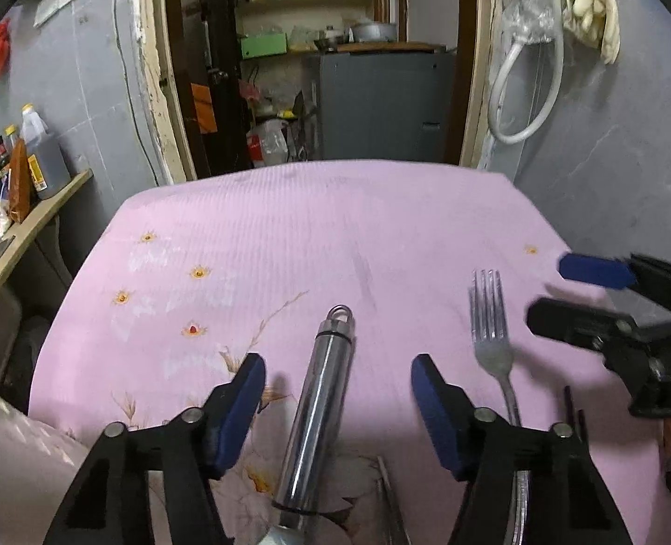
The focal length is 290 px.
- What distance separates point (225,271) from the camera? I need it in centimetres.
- 18.6 centimetres from the camera.
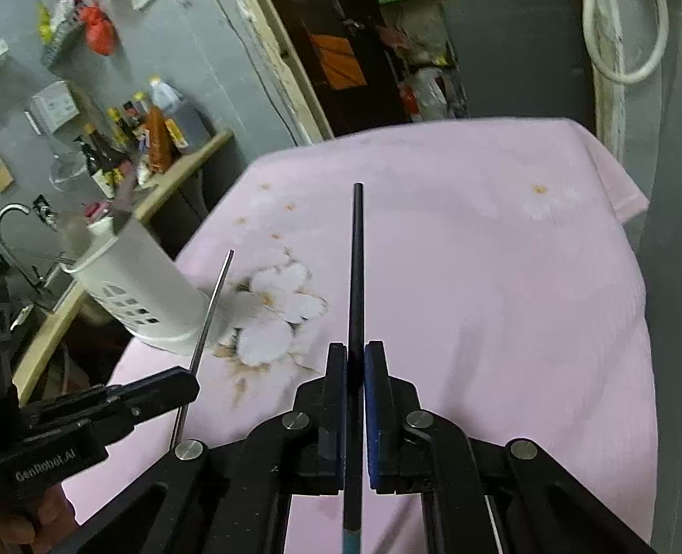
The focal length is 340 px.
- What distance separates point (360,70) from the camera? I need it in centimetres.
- 134.0 centimetres from the camera.
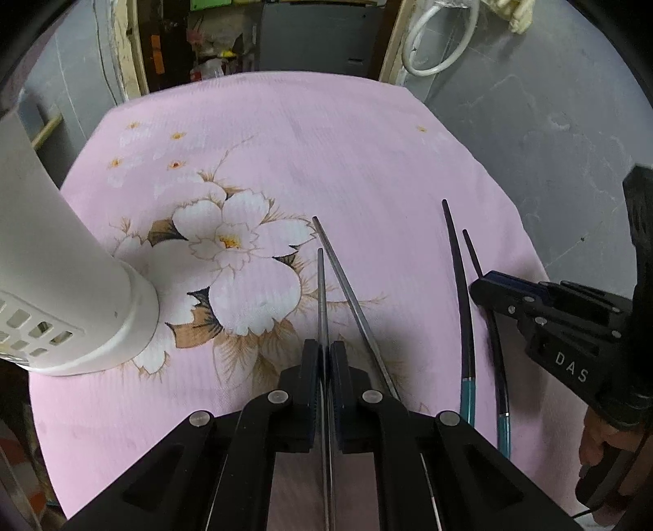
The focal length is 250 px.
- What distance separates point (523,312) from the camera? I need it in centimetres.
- 10.9 centimetres from the camera.
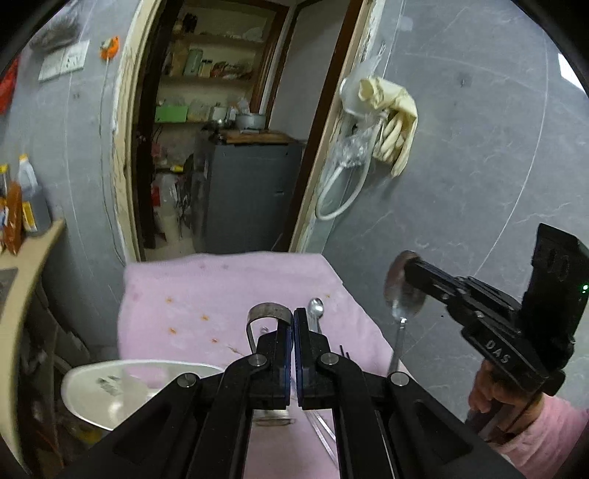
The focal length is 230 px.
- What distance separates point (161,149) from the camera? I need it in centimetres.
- 141.3 centimetres from the camera.
